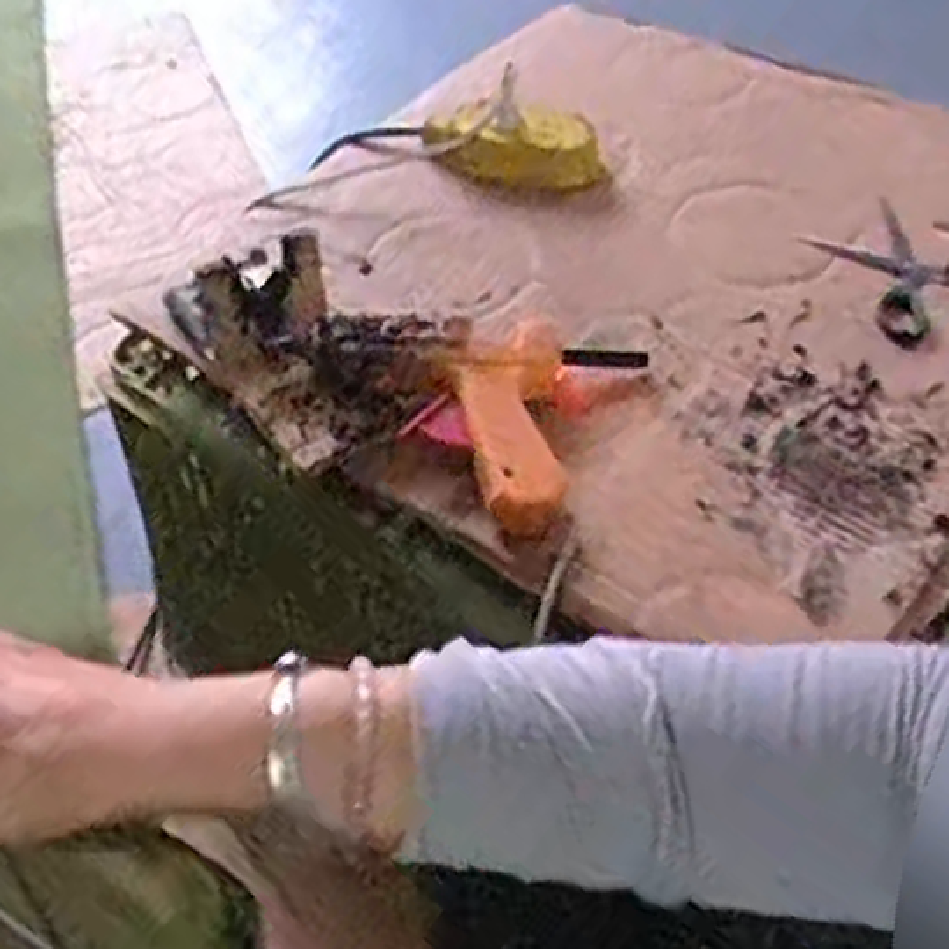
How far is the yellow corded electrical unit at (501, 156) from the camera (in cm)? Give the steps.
Endpoints: (422, 141), (601, 153)
Real size: about 13.5 cm
Size in the image = sqrt((601 - 422)^2 + (153 - 141)^2) = 179 px
Focal length: about 1240 px
Depth = focal length * real size / size in the image = 1240 * 13.5 / 179 = 93.5 cm
